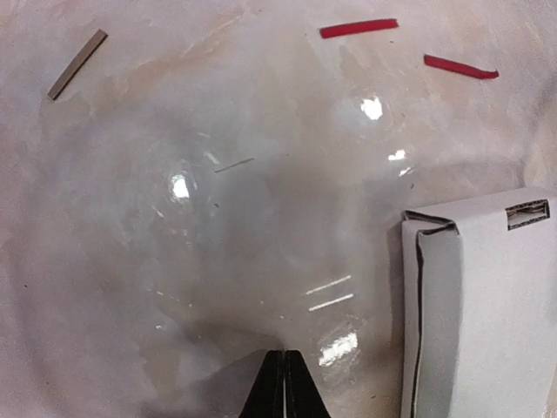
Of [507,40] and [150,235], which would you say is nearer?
[150,235]

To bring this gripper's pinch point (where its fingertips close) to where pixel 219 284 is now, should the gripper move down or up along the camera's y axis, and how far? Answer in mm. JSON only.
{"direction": "up", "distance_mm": 27}

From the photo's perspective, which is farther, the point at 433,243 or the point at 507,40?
the point at 507,40

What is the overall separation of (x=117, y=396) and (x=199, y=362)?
0.04 m

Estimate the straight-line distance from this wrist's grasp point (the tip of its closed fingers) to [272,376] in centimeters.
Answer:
1.9

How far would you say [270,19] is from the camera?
96 mm

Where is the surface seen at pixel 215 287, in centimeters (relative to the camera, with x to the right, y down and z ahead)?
(-2.0, 2.5, 9.3)

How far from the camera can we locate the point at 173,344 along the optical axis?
91 millimetres

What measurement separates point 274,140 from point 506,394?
132 mm

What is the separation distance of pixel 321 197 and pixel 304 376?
0.181 feet

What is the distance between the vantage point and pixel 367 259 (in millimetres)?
101

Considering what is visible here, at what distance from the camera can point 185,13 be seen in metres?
0.09

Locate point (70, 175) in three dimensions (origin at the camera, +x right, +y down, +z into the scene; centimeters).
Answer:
(-6.9, -1.1, 8.5)

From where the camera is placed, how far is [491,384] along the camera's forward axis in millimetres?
80

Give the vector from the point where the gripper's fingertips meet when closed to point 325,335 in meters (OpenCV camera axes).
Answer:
(0.014, -0.007, 0.005)

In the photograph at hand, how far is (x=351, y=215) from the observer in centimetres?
10.0

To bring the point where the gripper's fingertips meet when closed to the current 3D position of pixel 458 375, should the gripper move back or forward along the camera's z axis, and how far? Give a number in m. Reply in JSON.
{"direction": "back", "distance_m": 0.017}

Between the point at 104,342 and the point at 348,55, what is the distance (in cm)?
13.3

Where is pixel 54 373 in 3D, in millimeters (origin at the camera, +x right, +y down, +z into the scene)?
(-85, 62, 83)

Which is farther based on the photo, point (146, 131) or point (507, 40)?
point (507, 40)

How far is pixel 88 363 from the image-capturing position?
0.09 m

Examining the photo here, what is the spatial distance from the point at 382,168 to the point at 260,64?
0.179 feet

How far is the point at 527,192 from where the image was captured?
10.3 centimetres

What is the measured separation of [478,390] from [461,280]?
1.85 inches

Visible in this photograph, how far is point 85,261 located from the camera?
0.283 feet
